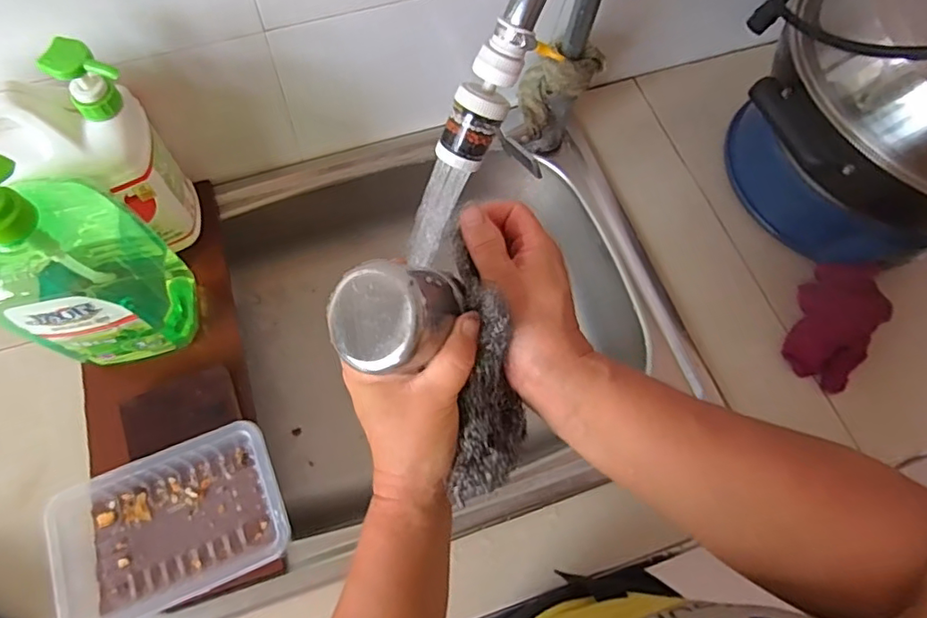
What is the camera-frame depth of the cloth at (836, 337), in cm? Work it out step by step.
Opposite edges: (868, 266), (799, 376)
True size across the view ≈ 13.8 cm
Size in the image = √((868 - 799)² + (376 - 266)²) = 130 px
Focal length ≈ 560 px
Depth = focal length × true size / size in the image = 560 × 13.8 / 130 = 59.4 cm
